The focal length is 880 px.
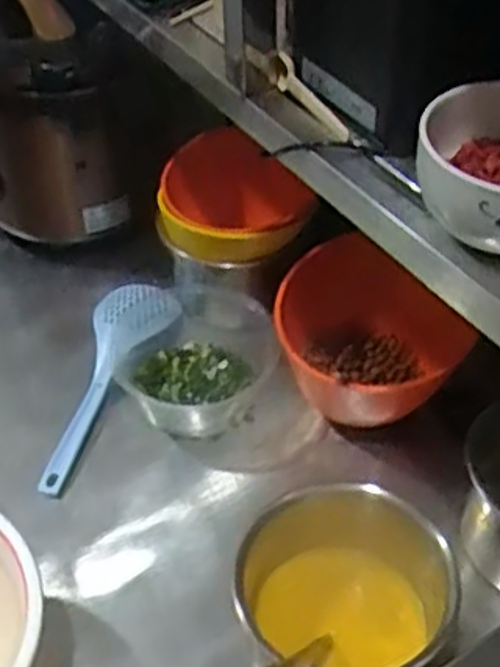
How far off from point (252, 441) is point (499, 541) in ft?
0.716

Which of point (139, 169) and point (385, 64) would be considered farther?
point (139, 169)

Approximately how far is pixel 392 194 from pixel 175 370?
11.87 inches

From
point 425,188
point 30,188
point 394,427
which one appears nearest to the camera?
point 425,188

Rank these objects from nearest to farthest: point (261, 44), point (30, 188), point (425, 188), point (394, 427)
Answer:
1. point (425, 188)
2. point (261, 44)
3. point (394, 427)
4. point (30, 188)

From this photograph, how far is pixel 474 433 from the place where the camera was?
0.647 metres

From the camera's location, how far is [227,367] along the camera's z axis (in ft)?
2.606

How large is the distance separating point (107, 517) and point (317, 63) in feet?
1.262

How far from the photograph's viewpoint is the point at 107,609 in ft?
2.137

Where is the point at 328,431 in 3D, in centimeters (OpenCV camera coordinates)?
(6.7, 8.3, 74.2)

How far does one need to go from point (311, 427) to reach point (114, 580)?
0.664ft

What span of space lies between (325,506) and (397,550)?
59mm

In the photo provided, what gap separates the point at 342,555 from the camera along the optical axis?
0.605m

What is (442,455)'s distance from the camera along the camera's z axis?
2.318 feet

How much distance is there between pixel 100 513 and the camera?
0.707 m

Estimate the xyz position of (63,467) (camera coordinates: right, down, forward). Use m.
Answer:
(-0.151, 0.109, 0.715)

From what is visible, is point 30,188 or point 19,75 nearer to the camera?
point 19,75

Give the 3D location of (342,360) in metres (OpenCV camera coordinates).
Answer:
(0.081, 0.023, 0.762)

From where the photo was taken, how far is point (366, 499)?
59.5 cm

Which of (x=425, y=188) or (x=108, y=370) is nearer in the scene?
(x=425, y=188)

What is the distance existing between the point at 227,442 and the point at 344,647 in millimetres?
212

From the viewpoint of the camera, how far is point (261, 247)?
770 mm

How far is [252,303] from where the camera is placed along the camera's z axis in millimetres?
821
